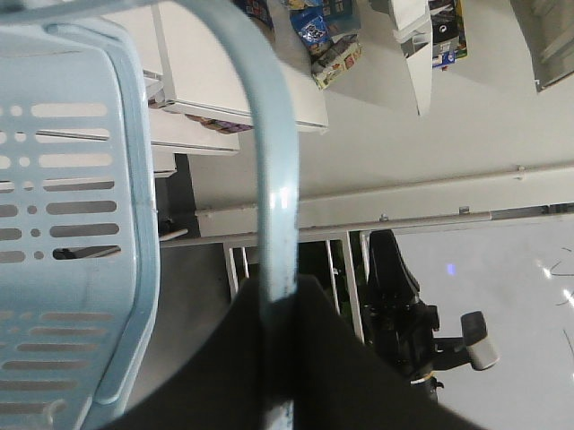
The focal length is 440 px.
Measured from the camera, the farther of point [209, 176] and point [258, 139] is point [209, 176].
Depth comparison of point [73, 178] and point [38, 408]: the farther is point [73, 178].
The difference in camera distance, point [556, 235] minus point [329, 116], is -45.7 cm.
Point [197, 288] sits 182.2 cm from the camera.
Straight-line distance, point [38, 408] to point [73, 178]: 14.9 cm.
